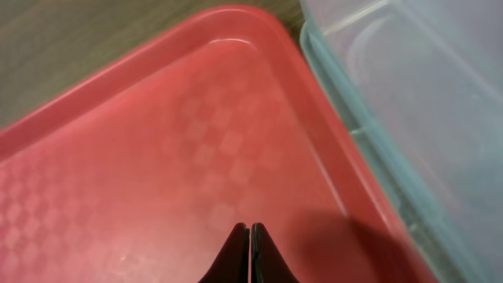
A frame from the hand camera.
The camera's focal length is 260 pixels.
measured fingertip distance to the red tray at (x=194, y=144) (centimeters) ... 7.2
